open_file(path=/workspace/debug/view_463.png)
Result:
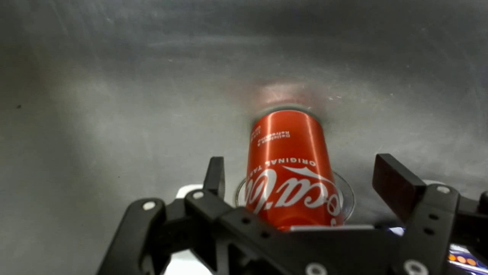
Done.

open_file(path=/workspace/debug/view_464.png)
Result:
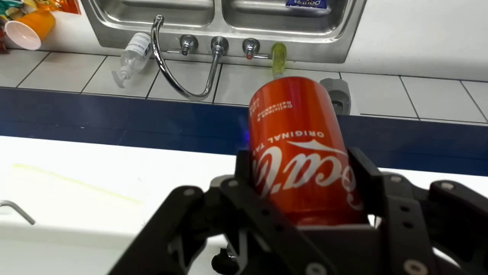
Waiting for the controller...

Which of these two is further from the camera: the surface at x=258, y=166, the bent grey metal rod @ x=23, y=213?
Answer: The bent grey metal rod @ x=23, y=213
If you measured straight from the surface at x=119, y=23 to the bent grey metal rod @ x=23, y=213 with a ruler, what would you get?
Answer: Approximately 67.0 cm
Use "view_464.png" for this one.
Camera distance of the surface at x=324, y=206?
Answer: Approximately 12.4 cm
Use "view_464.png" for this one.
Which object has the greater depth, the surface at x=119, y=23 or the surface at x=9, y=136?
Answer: The surface at x=119, y=23
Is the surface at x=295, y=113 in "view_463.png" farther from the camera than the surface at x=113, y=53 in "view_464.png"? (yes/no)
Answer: No
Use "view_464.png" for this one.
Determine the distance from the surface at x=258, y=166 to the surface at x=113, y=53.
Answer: Approximately 99.8 cm
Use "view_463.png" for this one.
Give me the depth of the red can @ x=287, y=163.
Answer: Approximately 15.9 cm
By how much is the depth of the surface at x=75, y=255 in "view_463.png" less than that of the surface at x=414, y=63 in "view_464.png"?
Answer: 70.8 cm
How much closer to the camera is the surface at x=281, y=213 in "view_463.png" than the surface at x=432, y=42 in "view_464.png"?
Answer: 72.3 cm
